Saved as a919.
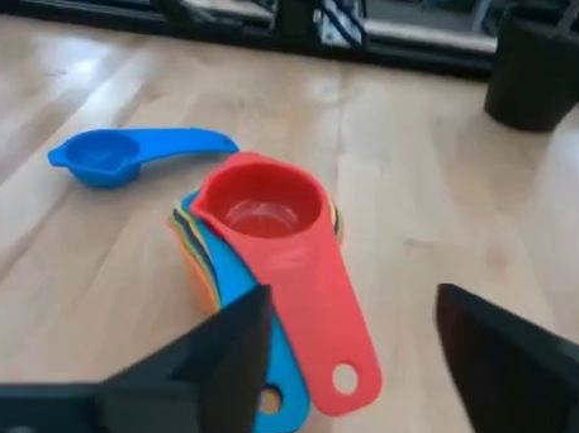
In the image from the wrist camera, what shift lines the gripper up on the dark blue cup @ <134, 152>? 14 cm to the left and 1 cm up should do it.
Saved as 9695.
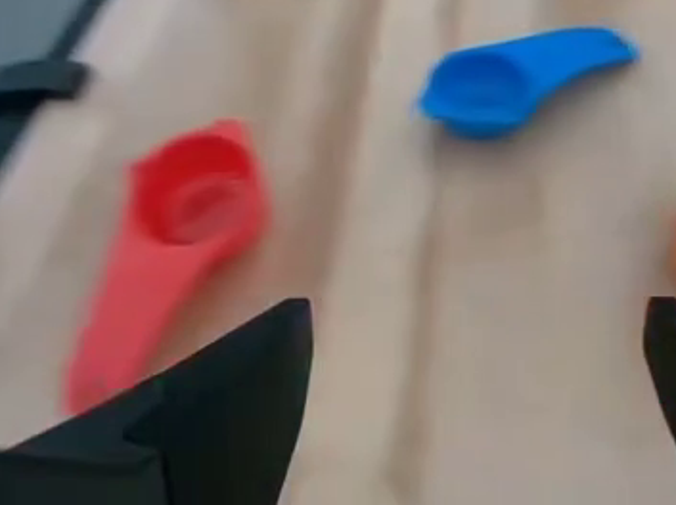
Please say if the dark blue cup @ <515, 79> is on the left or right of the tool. Right, that's it.
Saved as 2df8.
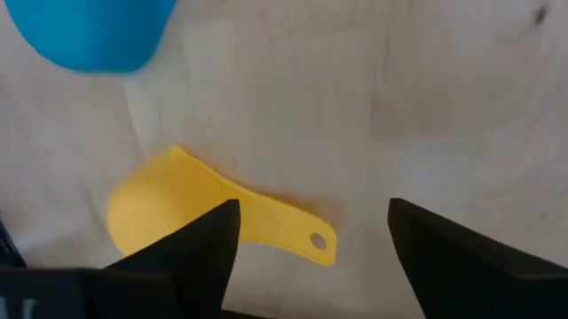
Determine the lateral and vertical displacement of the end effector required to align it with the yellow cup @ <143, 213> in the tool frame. The offset is 8 cm to the left and 2 cm down.
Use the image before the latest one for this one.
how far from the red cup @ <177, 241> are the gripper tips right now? I'd put it at 20 cm.
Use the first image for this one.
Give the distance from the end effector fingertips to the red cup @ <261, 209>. Approximately 11 cm.
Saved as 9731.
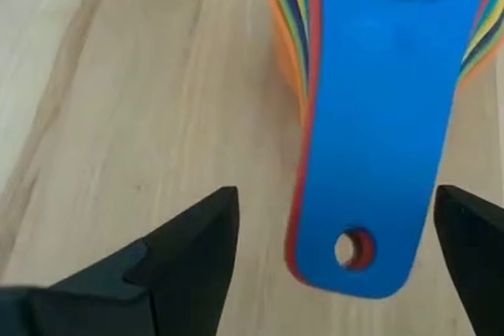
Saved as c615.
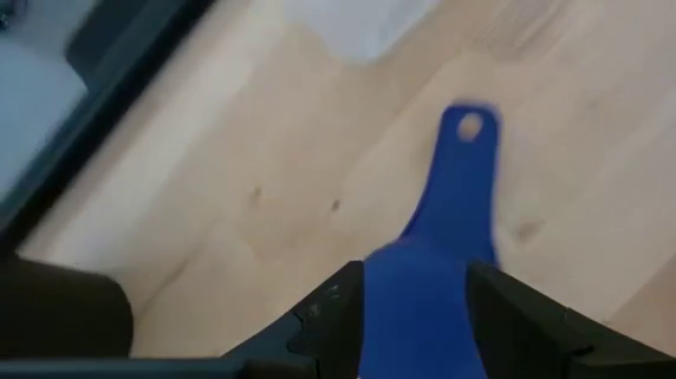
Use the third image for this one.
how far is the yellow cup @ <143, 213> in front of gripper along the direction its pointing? 3 cm forward.
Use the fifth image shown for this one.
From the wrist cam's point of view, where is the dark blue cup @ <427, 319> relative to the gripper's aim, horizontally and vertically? Correction is 1 cm to the right and 4 cm down.
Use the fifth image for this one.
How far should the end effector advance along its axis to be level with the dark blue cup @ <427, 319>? Estimated 4 cm.
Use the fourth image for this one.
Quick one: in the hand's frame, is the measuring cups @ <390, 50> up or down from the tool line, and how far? Around 4 cm up, I think.
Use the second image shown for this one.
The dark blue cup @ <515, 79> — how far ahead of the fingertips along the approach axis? Close to 22 cm.
